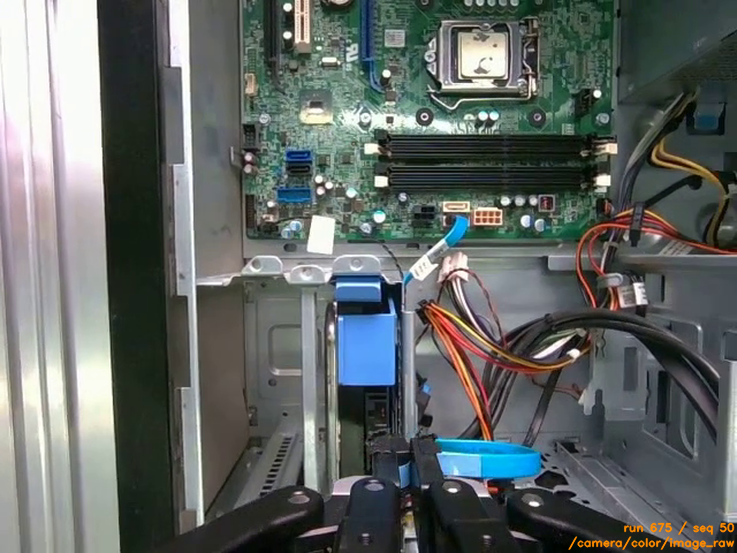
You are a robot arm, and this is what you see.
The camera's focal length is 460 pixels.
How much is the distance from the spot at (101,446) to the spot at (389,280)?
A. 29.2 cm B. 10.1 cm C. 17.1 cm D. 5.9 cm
A. 29.2 cm

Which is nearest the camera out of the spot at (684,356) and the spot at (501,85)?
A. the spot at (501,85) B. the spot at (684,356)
B. the spot at (684,356)

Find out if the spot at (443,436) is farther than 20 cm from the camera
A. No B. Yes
B. Yes

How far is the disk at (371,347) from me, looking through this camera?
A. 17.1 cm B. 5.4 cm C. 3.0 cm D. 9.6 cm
A. 17.1 cm

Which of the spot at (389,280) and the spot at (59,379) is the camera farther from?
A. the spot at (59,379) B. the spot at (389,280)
A. the spot at (59,379)

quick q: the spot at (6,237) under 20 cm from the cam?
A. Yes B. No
B. No

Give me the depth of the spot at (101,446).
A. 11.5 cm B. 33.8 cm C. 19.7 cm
B. 33.8 cm

